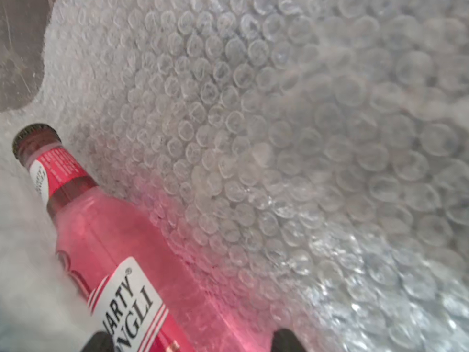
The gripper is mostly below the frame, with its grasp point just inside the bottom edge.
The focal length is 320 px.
The forward offset of the bubble wrap at pixel <330, 79> from the gripper's fingertips along the gripper's pointing direction is 6cm.
The up/down move of the end effector in its own frame that lines it up with the bubble wrap at pixel <330, 79> is 6cm up.
To bring the tool in line with the bubble wrap at pixel <330, 79>, nudge it right.
